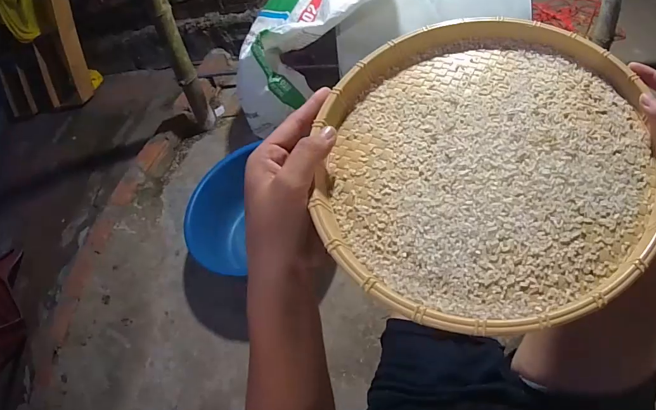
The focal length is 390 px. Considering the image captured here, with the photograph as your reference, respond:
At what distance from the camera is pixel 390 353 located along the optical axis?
50.0cm

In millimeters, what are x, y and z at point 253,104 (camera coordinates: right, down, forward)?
(-230, -285, 1121)

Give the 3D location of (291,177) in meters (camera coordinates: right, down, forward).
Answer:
(-0.024, -0.018, 0.260)

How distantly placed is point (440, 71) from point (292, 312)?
0.229m

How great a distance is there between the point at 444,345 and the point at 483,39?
1.195 feet

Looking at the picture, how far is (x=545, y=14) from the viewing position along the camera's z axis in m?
1.213

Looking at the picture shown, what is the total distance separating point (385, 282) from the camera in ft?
0.779

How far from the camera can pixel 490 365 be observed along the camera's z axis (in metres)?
0.423

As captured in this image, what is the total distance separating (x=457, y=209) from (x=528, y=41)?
0.183m

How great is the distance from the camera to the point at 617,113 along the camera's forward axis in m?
0.232

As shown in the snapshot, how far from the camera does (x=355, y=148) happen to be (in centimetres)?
29.7

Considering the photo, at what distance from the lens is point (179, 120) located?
1336mm

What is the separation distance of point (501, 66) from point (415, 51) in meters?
0.080

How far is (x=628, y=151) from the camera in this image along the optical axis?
0.710 ft

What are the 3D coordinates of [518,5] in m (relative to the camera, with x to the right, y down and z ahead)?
(0.514, -0.563, 0.901)

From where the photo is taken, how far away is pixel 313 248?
0.285 meters
